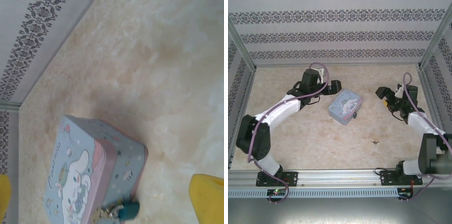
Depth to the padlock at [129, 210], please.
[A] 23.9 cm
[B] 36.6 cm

[A] 23.9 cm

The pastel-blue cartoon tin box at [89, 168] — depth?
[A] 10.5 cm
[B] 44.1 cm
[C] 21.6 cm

[C] 21.6 cm

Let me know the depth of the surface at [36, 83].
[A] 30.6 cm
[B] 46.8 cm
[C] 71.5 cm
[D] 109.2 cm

[C] 71.5 cm

